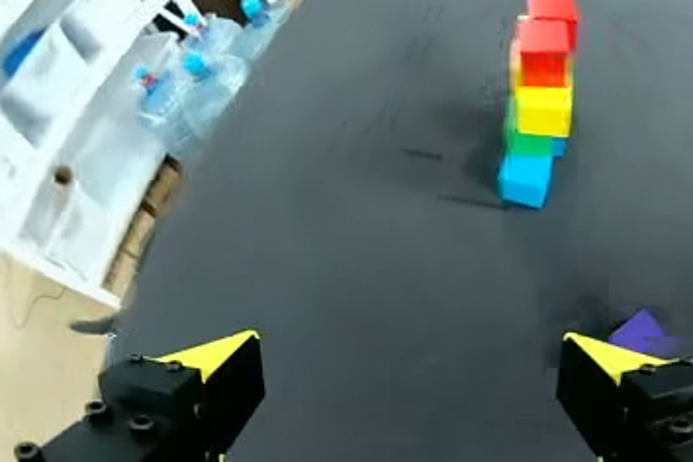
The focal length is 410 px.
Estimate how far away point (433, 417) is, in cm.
24.0
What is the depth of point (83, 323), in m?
0.561
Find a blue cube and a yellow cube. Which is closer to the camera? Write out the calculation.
Blue cube: at (521, 175), depth ~ 27.9 cm
Yellow cube: at (543, 110), depth ~ 23.8 cm
Compare the depths: 23.8 < 27.9
Closer to the camera: yellow cube
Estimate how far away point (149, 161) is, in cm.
139.0
